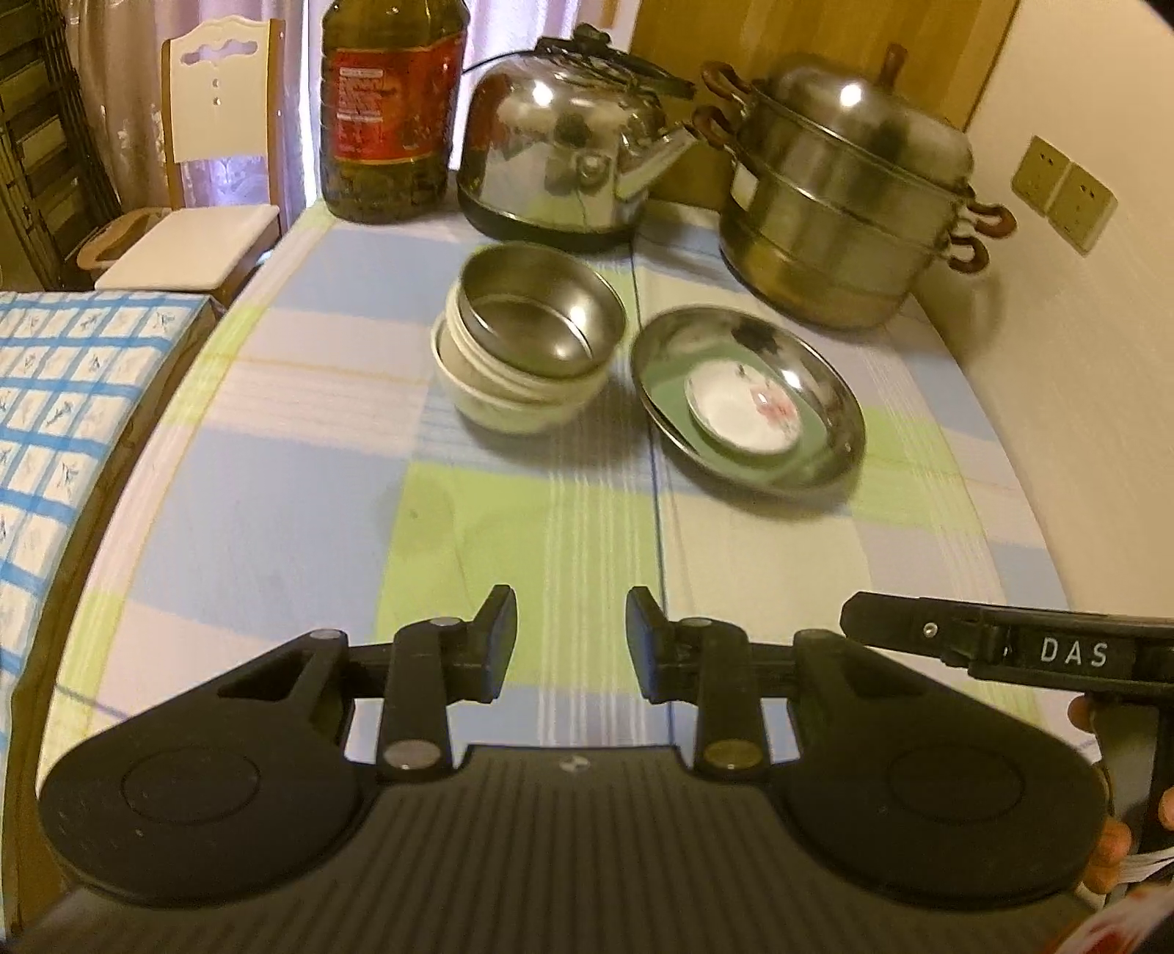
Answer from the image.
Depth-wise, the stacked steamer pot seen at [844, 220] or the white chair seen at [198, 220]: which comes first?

The stacked steamer pot

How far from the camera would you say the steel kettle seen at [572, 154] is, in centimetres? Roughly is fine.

Approx. 49 centimetres

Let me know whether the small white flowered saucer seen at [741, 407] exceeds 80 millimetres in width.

Yes

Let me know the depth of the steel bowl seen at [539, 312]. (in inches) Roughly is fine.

Approx. 15 inches

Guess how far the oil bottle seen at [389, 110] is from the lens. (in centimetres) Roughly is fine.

Approx. 44 centimetres

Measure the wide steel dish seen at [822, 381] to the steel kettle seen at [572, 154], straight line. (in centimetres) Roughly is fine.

Approx. 33 centimetres

